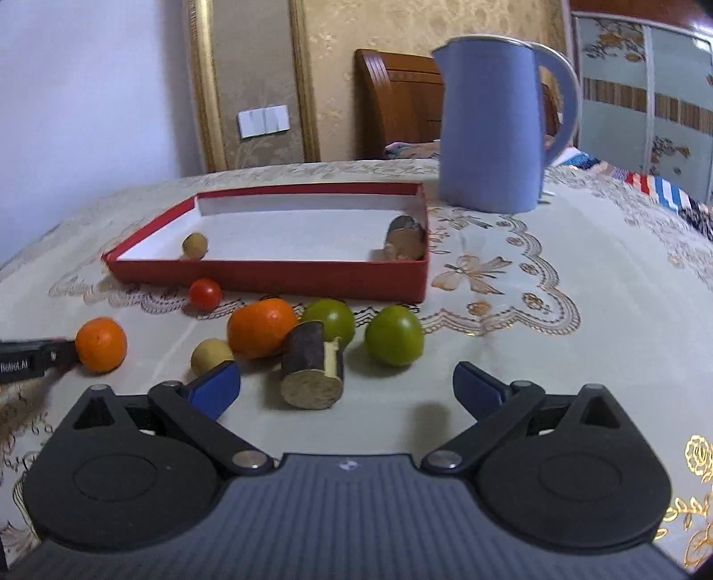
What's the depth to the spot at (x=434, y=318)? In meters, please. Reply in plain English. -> Approximately 0.225m.
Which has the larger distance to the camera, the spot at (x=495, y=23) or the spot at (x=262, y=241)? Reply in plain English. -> I think the spot at (x=495, y=23).
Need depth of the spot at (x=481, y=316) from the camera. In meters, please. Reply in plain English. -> It's about 0.220m away.
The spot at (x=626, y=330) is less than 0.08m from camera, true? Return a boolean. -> false
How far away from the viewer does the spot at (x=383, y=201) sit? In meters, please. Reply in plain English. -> It's about 0.394m away.
